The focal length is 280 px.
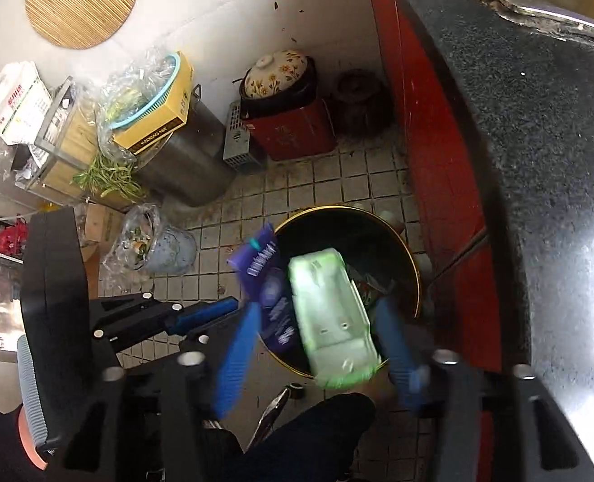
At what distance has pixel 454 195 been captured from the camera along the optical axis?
286mm

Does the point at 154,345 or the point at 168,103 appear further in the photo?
the point at 154,345

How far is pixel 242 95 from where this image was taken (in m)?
0.802

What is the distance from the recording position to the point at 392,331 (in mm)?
96

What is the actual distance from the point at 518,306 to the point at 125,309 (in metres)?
0.220

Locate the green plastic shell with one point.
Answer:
[332,316]

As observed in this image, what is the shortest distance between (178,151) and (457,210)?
2.725ft

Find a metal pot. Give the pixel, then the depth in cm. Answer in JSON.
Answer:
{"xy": [187, 172], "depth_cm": 91.3}

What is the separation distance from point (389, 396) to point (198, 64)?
1.258 metres

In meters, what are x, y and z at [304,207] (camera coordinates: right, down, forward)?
(0.025, -0.118, 0.961)

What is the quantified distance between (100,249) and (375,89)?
1.378 metres

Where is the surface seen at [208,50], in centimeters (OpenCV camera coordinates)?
(-32.1, -65.0, 75.5)

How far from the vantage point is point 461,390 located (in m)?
0.058

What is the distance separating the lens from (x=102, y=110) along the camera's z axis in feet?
2.002

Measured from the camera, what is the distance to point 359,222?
1.296 feet

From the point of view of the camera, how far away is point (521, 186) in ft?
0.256

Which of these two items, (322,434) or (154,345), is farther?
(154,345)

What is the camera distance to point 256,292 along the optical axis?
0.182 meters

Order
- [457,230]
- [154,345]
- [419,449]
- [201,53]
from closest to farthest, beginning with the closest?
1. [457,230]
2. [419,449]
3. [201,53]
4. [154,345]

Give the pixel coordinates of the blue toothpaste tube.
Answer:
(269, 284)
